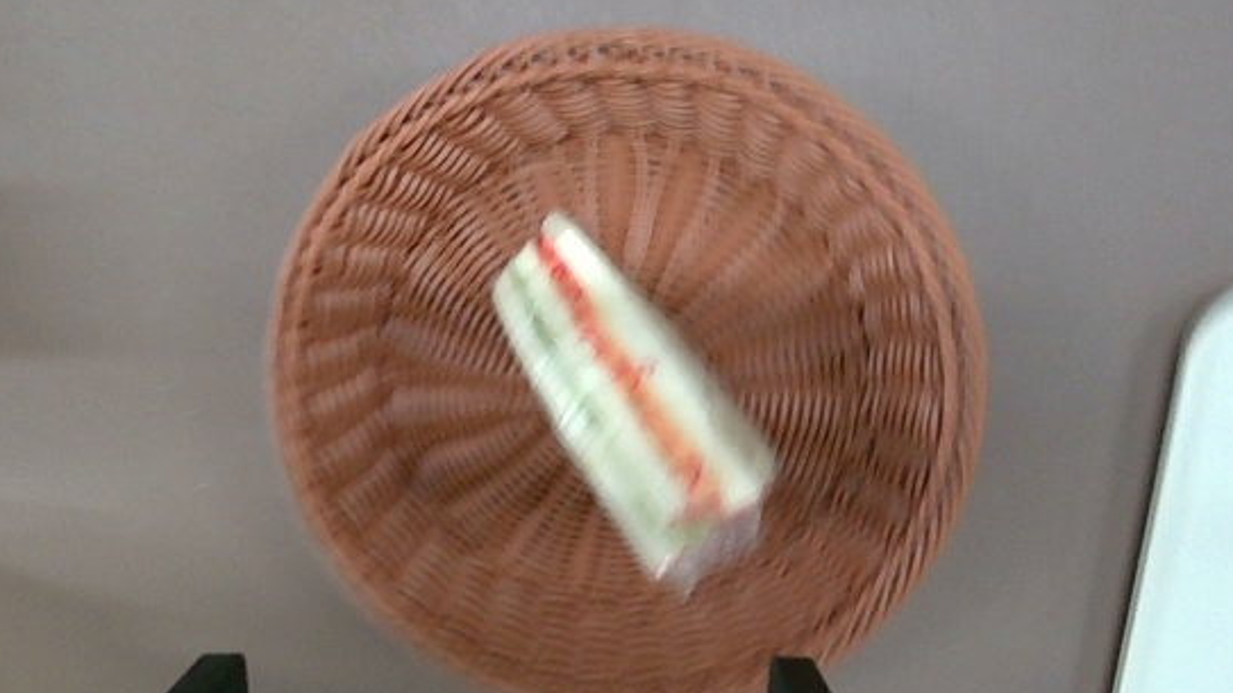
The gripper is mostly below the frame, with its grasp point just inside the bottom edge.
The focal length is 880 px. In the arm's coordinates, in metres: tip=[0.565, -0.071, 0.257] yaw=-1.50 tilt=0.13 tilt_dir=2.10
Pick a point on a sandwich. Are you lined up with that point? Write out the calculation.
Sandwich: at (632, 401)
Going straight down, the gripper lands at: (596, 436)
Gap right in the image ≈ 0.013 m
Gap up in the image ≈ 0.013 m
Image right, in the arm's axes = (cos(yaw), sin(yaw)) = (cos(-1.50), sin(-1.50)) = (0.071, -0.997)
Image up, in the arm's axes = (-sin(yaw), cos(yaw)) = (0.997, 0.071)
Move = gap right × image right + gap up × image up = 0.013 × (0.071, -0.997) + 0.013 × (0.997, 0.071) = (0.014, -0.012) m
Goal = tip + move = (0.565, -0.071) + (0.014, -0.012) = (0.579, -0.083) m
Distance to move = √(0.014² + (-0.012)²) = 0.018 m
Lined up (within 0.02 m)? 0.018 < 0.02, so yes
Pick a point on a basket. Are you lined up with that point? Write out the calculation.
Basket: at (396, 514)
Going straight down, the gripper lands at: (596, 436)
Gap right in the image ≈ -0.103 m
Gap up in the image ≈ -0.063 m
Image right, in the arm's axes = (cos(yaw), sin(yaw)) = (cos(-1.50), sin(-1.50)) = (0.071, -0.997)
Image up, in the arm's axes = (-sin(yaw), cos(yaw)) = (0.997, 0.071)
Move = gap right × image right + gap up × image up = -0.103 × (0.071, -0.997) + (-0.063) × (0.997, 0.071) = (-0.070, 0.098) m
Goal = tip + move = (0.565, -0.071) + (-0.070, 0.098) = (0.495, 0.027) m
Distance to move = √((-0.070)² + 0.098²) = 0.120 m
Lined up (within 0.02 m)? 0.120 ≥ 0.02, so no
